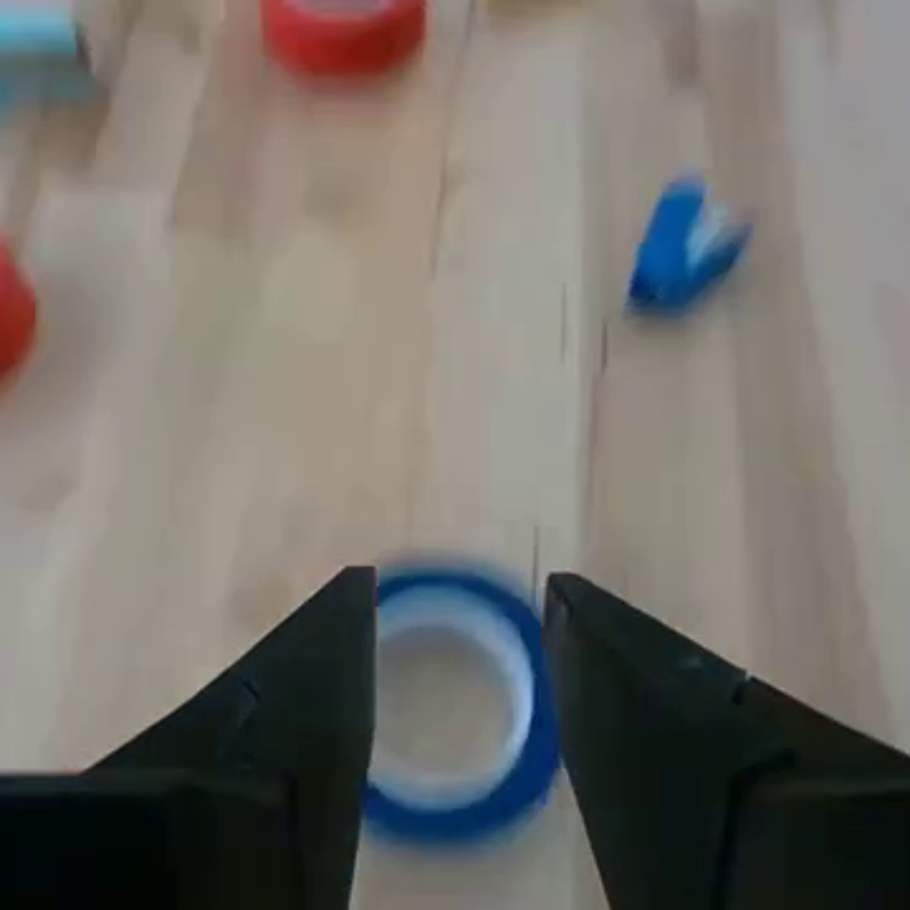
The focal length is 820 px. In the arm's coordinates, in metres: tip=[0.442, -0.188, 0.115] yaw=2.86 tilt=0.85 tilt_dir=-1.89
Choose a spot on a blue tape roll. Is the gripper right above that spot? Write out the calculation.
Blue tape roll: pixel (453, 716)
Spot straight below the gripper: (411, 737)
Offset right in the image ≈ 0.010 m
Offset up in the image ≈ 0.005 m
Image right, in the arm's axes = (cos(yaw), sin(yaw)) = (cos(2.86), sin(2.86)) = (-0.961, 0.278)
Image up, in the arm's axes = (-sin(yaw), cos(yaw)) = (-0.278, -0.961)
Move = offset right * image right + offset up * image up = 0.010 * (-0.961, 0.278) + 0.005 * (-0.278, -0.961) = (-0.011, -0.002) m
Target = tip + move = (0.442, -0.188) + (-0.011, -0.002) = (0.431, -0.190) m
Length of the move = sqrt((-0.011)^2 + (-0.002)^2) = 0.011 m
Lined up (within 0.02 m)? 0.011 < 0.02, so yes
